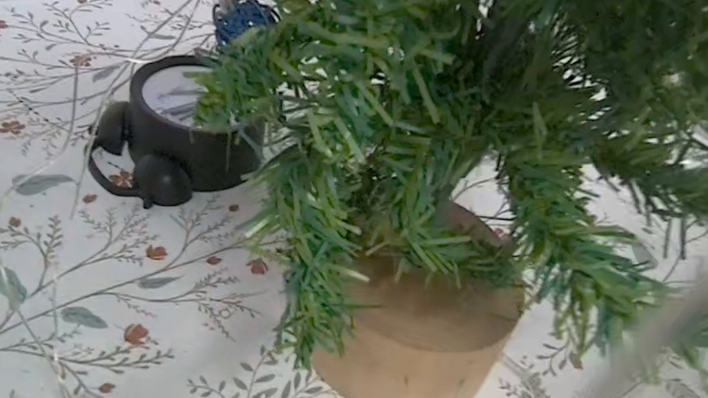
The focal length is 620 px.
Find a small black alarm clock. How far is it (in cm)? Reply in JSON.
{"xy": [189, 159], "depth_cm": 36.6}
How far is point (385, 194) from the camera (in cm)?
22.9
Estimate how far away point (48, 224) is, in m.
0.337
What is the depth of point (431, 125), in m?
0.209
